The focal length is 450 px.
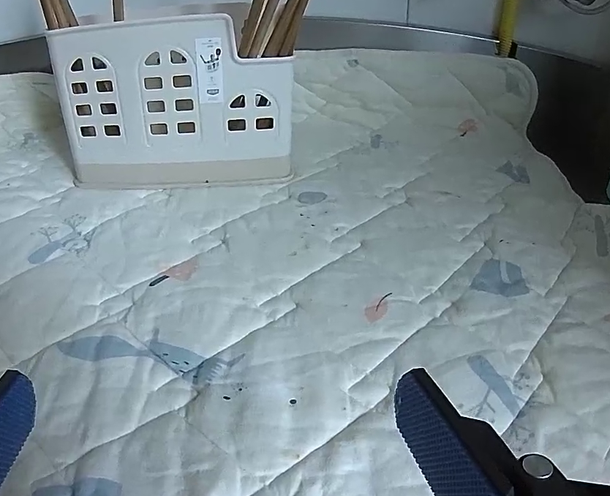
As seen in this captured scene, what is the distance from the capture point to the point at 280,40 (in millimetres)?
308

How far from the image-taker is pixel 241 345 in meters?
0.236

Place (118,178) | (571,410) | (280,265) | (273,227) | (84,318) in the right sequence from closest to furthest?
(571,410)
(84,318)
(280,265)
(273,227)
(118,178)

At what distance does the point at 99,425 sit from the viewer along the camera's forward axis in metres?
0.187

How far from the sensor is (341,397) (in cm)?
21.4

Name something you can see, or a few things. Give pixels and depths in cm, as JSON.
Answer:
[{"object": "quilted mat", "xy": [285, 277], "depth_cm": 28.2}, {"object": "white holder", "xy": [173, 102], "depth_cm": 32.2}]

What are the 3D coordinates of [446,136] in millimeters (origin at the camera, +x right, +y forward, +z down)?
(163, 480, -122)

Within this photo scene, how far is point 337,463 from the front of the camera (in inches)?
7.29

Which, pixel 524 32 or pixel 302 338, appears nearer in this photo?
pixel 302 338

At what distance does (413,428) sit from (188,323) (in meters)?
0.172

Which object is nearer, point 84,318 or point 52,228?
point 84,318

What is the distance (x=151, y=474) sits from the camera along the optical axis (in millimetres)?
172

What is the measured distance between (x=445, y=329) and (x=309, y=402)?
3.75 inches

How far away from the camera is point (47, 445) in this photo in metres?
0.173

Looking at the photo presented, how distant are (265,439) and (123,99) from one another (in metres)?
0.268

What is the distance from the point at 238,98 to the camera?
1.087 feet

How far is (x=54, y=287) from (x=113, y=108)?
5.98 inches

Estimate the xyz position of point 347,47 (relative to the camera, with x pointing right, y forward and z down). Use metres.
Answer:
(0.054, 0.463, -0.218)
